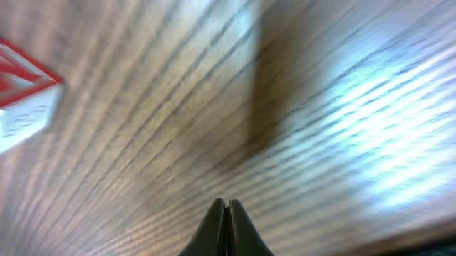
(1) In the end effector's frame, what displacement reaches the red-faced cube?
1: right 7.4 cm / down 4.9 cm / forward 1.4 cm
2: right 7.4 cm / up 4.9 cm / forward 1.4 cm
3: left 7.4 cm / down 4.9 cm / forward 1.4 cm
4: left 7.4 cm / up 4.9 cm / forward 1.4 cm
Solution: 4
